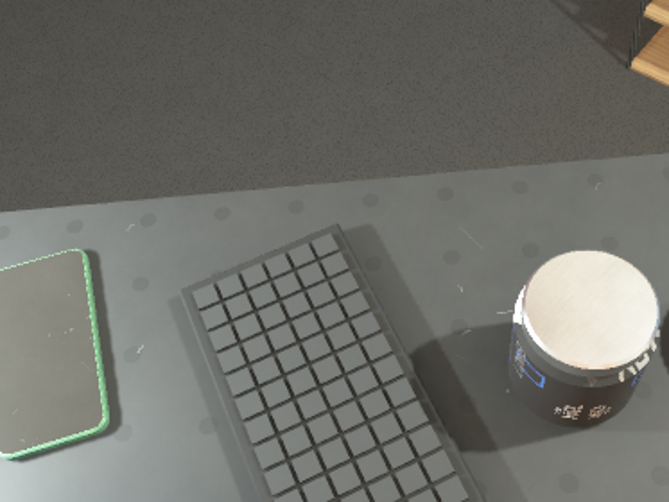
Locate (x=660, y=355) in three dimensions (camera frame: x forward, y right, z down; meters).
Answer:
(0.518, 0.227, 0.073)

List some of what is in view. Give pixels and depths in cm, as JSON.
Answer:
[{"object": "jar", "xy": [582, 337], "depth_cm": 43.3}, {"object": "phone", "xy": [45, 355], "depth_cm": 58.1}]

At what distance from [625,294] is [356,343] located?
7.45 inches

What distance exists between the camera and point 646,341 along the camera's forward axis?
0.426 m

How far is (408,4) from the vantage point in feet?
6.008

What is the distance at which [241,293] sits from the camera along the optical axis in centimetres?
57.9

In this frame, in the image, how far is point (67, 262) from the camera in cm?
62.4

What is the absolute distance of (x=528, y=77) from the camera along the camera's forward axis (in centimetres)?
166.1

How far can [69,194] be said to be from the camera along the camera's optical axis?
1.659 metres

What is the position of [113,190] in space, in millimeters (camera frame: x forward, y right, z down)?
(1648, -446, -119)

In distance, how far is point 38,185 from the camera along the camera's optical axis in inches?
66.28

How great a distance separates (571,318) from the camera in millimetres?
440
